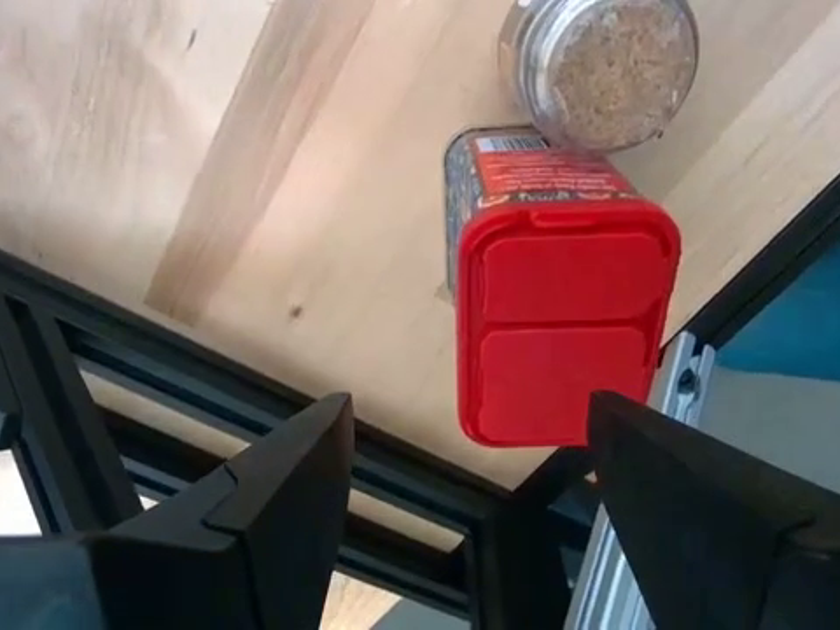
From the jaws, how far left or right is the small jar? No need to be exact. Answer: For the small jar: 30 mm right.
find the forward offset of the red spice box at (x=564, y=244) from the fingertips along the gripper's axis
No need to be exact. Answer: About 19 mm, forward only.
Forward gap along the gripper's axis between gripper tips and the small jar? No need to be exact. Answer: Approx. 35 mm.
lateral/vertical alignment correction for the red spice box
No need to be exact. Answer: Go 22 mm right and 30 mm up.
